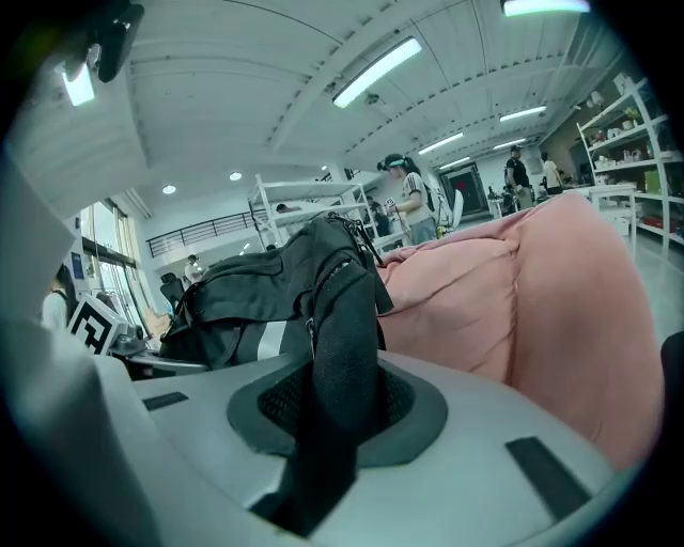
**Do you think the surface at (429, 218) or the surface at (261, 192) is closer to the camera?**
The surface at (429, 218).

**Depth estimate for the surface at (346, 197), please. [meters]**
3.40 meters.

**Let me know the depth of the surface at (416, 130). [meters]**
2.91 meters.

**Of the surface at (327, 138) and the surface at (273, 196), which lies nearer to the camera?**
The surface at (273, 196).

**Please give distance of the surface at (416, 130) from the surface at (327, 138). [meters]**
2.18 meters.

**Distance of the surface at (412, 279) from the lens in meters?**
0.23 meters.

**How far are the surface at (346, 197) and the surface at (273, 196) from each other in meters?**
1.79 meters.

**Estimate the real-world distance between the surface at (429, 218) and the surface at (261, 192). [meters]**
1.89 meters.

